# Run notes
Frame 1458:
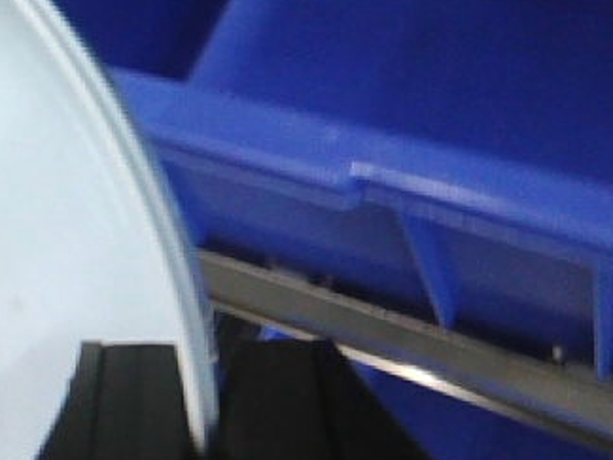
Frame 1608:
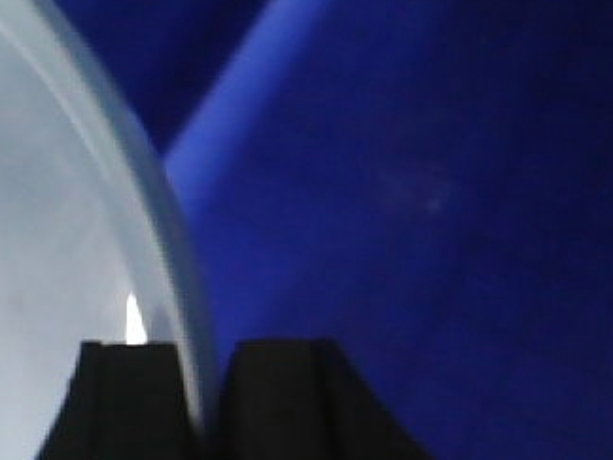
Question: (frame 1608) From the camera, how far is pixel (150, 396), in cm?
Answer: 9.8

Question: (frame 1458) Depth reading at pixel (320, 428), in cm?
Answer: 9.6

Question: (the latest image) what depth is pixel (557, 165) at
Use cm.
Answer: 44.8

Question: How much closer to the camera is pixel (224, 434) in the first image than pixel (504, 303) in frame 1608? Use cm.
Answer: 32.7

